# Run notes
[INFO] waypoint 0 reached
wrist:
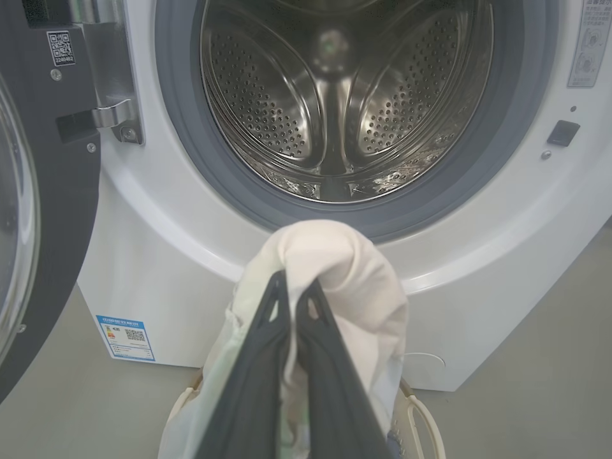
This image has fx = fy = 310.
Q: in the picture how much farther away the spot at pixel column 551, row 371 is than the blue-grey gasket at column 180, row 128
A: about 33 centimetres
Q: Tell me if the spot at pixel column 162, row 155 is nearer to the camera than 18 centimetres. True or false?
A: false
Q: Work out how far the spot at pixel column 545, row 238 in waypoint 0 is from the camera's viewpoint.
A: about 34 centimetres
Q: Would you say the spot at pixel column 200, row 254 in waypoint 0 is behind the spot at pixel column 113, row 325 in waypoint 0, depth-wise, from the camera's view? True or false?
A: false
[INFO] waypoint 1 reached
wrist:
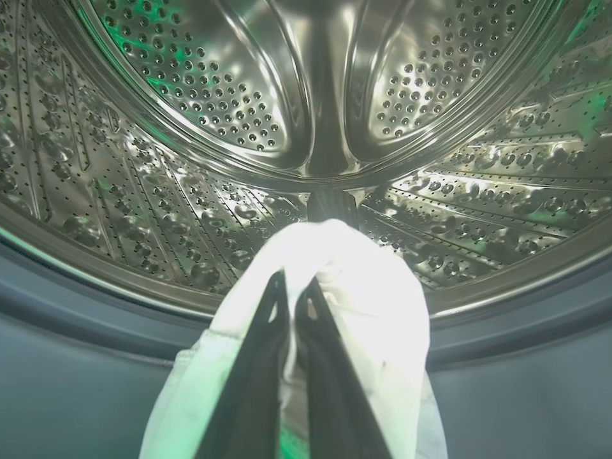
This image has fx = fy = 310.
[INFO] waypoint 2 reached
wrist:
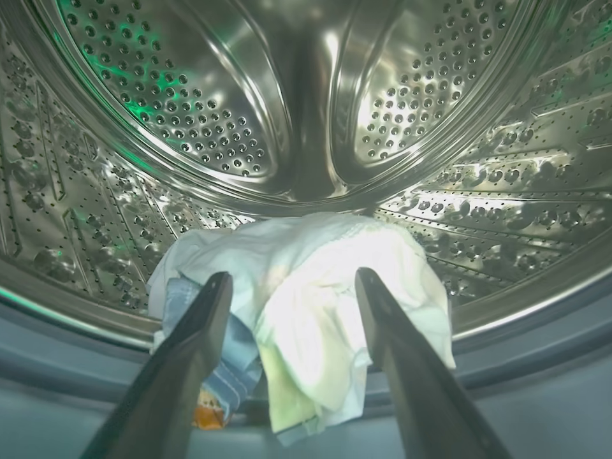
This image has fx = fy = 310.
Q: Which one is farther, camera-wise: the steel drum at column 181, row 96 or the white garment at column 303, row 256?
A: the steel drum
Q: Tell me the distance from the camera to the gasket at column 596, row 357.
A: about 13 centimetres
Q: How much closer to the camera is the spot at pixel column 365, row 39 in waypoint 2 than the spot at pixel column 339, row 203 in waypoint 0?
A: 9 centimetres
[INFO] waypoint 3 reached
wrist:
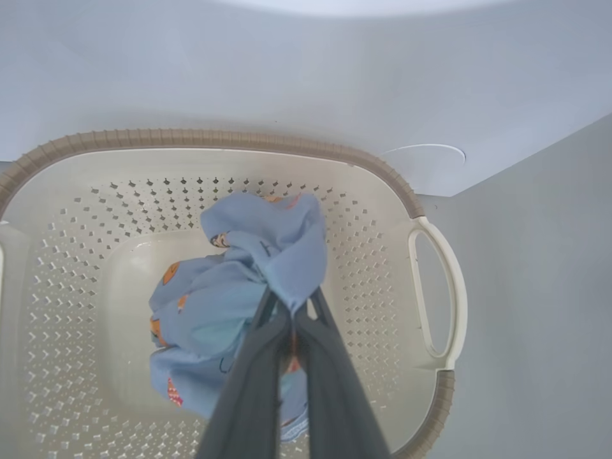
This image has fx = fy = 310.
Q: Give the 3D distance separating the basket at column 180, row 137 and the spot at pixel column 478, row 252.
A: about 42 centimetres
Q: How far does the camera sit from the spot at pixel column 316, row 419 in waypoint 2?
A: about 13 centimetres
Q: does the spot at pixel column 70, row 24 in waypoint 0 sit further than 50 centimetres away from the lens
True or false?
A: false
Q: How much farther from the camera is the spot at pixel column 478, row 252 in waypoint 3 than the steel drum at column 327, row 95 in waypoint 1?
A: 9 centimetres
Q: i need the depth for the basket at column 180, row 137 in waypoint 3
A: about 21 centimetres
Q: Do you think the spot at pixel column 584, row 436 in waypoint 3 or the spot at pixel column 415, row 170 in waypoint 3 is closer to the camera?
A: the spot at pixel column 415, row 170 in waypoint 3
